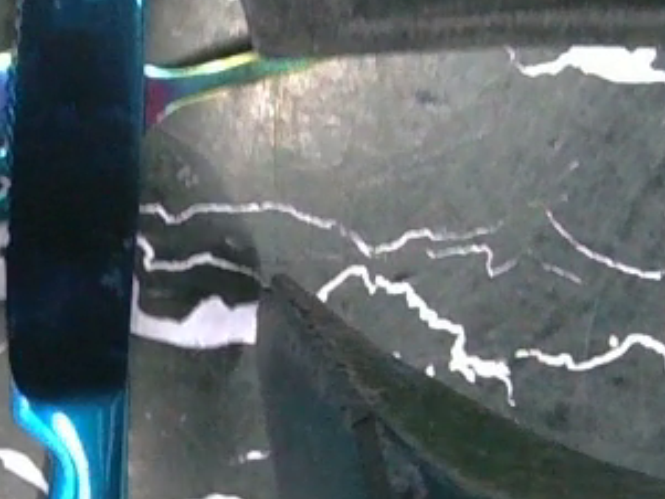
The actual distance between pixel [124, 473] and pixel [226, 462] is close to two centimetres.
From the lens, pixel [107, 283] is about fourteen centimetres away.
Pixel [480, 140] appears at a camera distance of sixteen centimetres.
